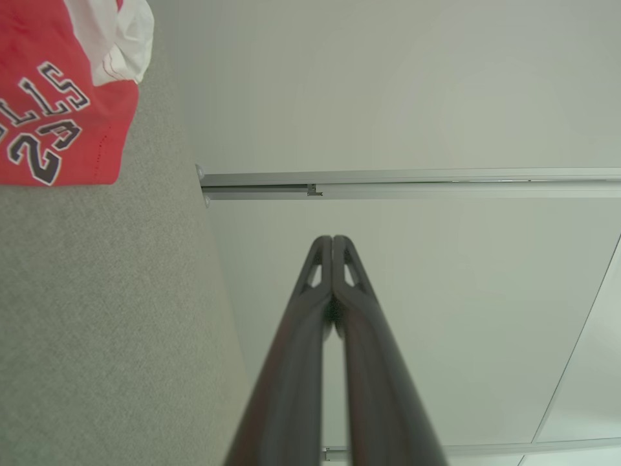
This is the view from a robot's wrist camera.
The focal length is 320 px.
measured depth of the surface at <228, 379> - 44.3 centimeters
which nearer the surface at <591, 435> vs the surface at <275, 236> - the surface at <275, 236>
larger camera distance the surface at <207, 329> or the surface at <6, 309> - the surface at <207, 329>
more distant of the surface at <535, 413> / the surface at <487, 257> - the surface at <535, 413>
